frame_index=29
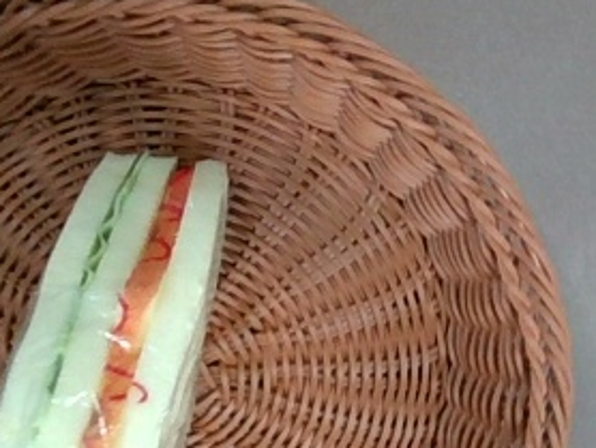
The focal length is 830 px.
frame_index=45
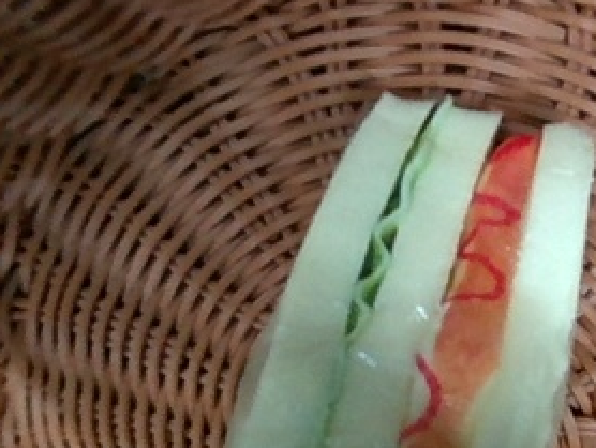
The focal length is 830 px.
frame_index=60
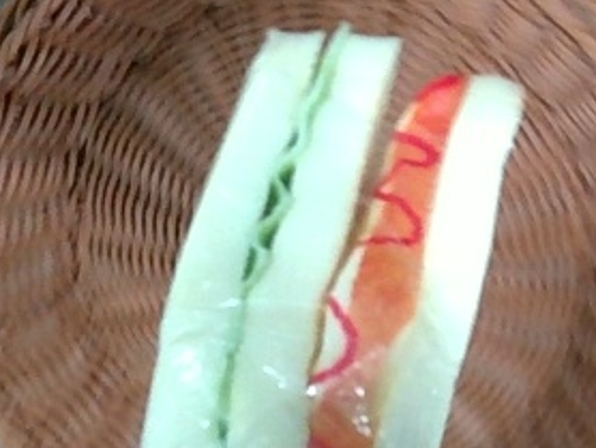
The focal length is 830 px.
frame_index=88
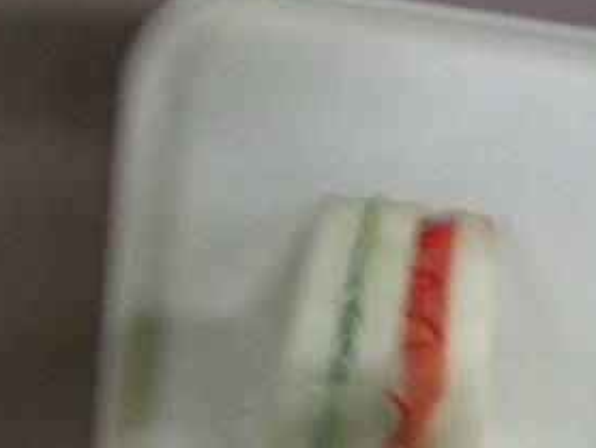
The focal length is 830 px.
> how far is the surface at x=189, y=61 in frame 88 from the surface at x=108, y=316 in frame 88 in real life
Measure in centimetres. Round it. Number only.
8
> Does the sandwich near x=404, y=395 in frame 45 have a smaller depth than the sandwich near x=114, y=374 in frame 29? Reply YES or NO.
YES.
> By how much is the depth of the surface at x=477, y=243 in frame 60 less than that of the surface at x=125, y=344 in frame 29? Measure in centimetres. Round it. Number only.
11
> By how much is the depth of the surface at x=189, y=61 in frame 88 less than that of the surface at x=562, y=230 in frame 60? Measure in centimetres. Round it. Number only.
8
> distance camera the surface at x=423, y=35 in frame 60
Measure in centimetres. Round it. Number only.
31
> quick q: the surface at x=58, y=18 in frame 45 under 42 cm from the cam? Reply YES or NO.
YES.
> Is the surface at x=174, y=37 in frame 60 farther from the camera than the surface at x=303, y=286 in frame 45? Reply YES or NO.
YES.
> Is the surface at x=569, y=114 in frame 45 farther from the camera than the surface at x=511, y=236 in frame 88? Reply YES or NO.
NO.
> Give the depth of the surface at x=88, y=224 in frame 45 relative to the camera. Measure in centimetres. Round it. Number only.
21
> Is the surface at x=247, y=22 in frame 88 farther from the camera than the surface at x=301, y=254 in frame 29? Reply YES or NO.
NO.
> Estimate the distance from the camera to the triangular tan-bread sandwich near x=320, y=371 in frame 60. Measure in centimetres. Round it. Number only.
14
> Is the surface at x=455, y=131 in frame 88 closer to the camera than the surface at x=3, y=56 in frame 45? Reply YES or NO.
NO.
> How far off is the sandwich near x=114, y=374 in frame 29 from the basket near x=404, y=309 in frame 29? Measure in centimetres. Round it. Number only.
12
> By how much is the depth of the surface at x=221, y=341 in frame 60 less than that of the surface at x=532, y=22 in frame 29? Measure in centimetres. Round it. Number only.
17
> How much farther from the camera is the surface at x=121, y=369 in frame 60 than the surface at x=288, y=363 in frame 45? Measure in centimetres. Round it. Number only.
23
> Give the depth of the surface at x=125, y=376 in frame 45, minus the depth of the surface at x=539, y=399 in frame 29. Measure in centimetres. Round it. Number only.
-7
